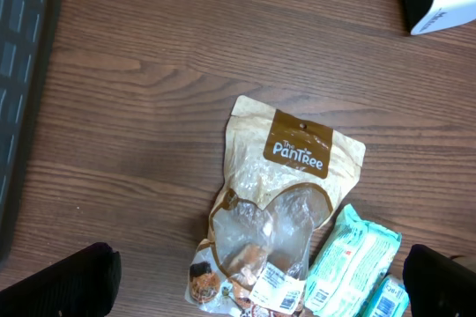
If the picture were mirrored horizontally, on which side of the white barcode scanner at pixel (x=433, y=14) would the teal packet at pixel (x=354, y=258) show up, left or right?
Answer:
Right.
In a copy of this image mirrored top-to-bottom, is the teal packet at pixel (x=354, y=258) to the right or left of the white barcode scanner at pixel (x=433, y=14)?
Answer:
Left.
